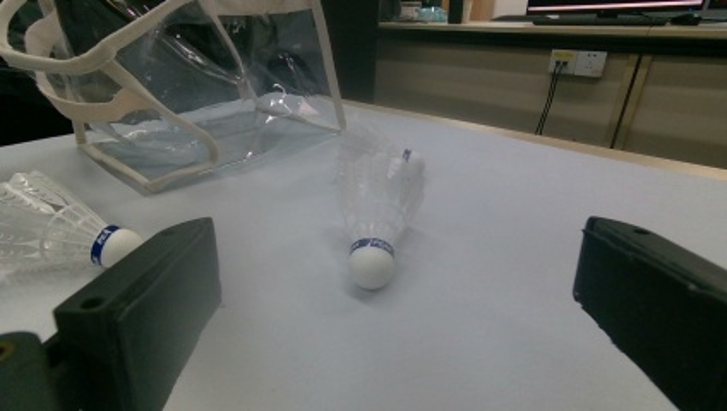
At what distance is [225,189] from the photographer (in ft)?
1.12

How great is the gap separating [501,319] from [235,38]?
365 millimetres

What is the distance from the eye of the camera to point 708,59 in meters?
1.16

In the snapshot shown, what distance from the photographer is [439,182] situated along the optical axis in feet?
1.14

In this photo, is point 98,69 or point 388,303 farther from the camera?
point 98,69

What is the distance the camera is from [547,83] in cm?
145.3

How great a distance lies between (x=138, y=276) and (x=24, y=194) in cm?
23.2

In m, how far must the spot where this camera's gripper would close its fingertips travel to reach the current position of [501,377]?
0.10

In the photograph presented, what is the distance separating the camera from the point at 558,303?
204mm

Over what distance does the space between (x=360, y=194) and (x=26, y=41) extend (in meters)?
0.31

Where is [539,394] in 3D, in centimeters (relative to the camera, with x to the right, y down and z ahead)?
(7.5, 8.0, 15.6)

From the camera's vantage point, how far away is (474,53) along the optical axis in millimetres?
1591

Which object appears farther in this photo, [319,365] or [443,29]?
[443,29]

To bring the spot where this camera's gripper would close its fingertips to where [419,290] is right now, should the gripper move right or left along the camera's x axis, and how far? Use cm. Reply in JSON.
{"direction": "right", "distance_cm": 2.4}

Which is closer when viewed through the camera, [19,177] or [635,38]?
[19,177]

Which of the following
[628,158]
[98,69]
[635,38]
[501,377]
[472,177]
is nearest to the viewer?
[501,377]

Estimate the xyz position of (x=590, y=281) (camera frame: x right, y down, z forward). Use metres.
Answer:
(0.052, 0.018, 0.085)

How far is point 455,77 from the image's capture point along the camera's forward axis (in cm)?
168.6

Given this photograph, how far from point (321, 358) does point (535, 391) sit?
0.311ft

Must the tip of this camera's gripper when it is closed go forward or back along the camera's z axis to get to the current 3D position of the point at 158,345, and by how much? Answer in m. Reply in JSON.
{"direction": "back", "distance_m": 0.050}

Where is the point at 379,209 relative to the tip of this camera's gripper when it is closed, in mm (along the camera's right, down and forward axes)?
(1, -4, 116)

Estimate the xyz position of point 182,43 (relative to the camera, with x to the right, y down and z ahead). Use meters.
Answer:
(-0.181, -0.162, 0.371)

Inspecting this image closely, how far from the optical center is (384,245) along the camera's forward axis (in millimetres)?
213

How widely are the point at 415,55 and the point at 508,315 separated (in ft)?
5.77

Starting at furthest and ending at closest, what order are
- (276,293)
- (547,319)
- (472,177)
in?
(472,177) → (276,293) → (547,319)

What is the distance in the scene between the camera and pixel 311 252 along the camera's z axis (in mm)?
251

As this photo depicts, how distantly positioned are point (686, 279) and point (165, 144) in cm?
49.2
